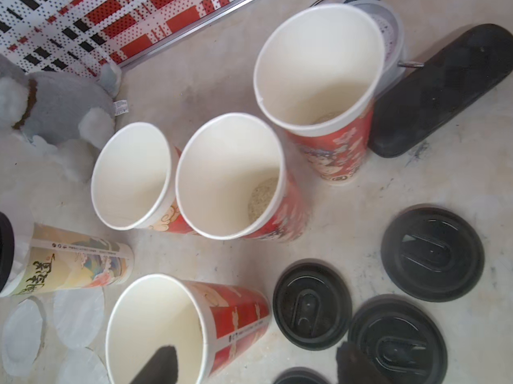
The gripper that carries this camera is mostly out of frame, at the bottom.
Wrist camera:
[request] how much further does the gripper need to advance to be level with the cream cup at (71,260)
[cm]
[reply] 20.9
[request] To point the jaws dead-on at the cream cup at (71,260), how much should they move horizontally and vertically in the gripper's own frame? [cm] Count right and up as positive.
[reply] -22.4, -10.9
